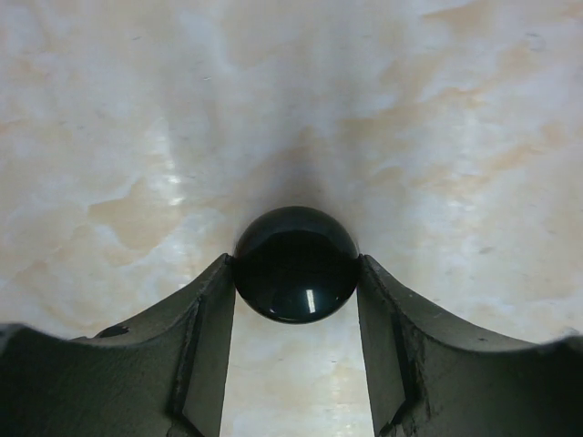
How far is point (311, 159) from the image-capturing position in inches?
5.58

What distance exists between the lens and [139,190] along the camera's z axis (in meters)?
0.149

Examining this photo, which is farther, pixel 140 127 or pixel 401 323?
pixel 140 127

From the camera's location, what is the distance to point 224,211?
0.493 ft

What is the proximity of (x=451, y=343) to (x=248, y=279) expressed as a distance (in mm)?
81

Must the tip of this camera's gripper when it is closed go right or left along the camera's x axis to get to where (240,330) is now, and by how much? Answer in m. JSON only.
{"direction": "left", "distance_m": 0.027}

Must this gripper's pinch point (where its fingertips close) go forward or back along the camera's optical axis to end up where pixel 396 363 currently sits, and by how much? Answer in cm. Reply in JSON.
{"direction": "back", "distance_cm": 6.0}

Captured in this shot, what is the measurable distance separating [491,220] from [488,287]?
0.102 ft

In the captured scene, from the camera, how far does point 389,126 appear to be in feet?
0.447

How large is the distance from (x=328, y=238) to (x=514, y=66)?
92mm

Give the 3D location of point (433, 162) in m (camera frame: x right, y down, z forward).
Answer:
(0.054, -0.022, 0.140)

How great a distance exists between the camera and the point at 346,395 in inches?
7.02

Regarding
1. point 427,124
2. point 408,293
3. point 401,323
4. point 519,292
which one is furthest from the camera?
point 519,292

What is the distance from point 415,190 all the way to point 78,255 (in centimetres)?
15.0

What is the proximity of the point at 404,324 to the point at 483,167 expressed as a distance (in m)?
0.083

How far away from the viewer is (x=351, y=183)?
0.144m

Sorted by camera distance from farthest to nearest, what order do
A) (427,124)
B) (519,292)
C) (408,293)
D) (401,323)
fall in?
(519,292) → (427,124) → (408,293) → (401,323)

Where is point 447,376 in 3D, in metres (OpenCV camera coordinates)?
(0.026, 0.027, 0.061)

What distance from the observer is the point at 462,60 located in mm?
128

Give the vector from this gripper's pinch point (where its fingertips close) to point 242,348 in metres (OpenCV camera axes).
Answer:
(-0.027, 0.043, 0.023)

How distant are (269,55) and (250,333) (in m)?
0.122

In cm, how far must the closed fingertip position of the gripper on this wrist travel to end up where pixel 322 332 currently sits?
4.0

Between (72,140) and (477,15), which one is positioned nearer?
(477,15)

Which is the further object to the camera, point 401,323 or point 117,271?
point 117,271

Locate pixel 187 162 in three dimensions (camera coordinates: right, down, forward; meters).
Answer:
(-0.044, -0.023, 0.144)

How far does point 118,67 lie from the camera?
134 mm

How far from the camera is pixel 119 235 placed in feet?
0.512
